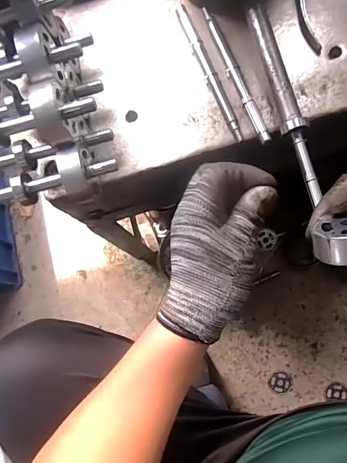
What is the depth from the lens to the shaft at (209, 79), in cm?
40.4
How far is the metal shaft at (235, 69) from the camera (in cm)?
40.2
